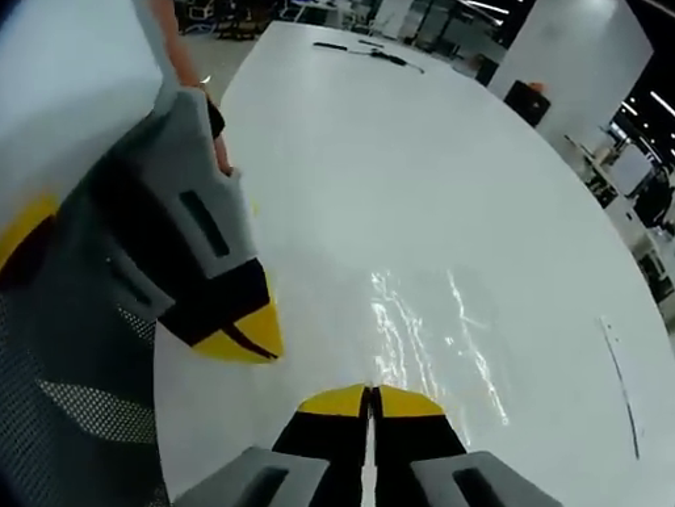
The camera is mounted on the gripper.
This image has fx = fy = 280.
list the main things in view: A white tabletop, two grippers with yellow and black fingertips, part of a hand, a few thin dark items at the far end of the table, a clear shiny film-like patch, and office furniture in the background.
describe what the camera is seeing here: A gripper with yellow-tipped fingers is over a glossy white table in an office-like room, with another similar gripper at the left near a person's hand.
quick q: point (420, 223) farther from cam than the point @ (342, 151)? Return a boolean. false
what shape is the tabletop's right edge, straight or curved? It looks curved in this view.
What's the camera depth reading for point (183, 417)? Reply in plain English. It's roughly 144 millimeters from the lens.
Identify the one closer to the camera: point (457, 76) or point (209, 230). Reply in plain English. Point (209, 230) is closer to the camera.
